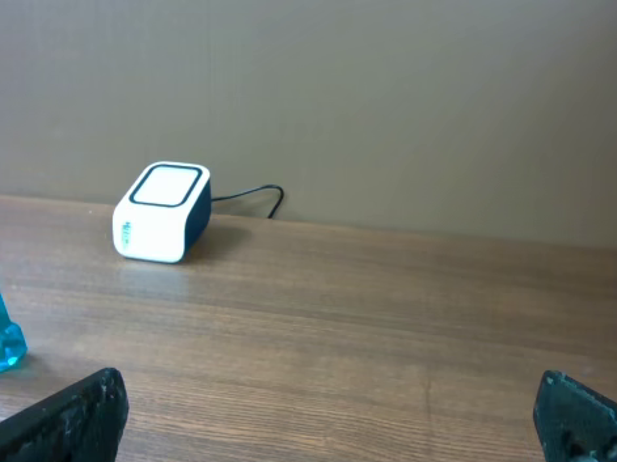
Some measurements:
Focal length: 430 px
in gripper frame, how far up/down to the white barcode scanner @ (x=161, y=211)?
down: 11.0 cm
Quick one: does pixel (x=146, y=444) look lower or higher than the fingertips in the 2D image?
lower
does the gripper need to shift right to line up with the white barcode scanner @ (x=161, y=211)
nope
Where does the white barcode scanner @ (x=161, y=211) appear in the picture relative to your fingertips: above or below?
above
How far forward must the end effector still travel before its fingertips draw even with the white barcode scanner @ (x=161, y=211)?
about 38.7 cm
